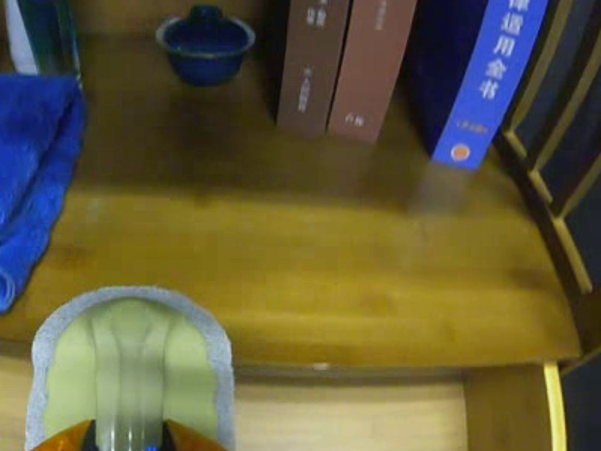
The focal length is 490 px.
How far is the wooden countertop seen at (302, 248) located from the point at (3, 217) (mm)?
164 mm
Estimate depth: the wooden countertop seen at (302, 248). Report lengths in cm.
28.4 cm
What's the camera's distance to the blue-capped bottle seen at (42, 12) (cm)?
27.2 cm
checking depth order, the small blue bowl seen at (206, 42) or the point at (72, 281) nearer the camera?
The point at (72, 281)
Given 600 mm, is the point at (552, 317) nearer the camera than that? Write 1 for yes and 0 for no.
1
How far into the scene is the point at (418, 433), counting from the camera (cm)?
33.1 cm
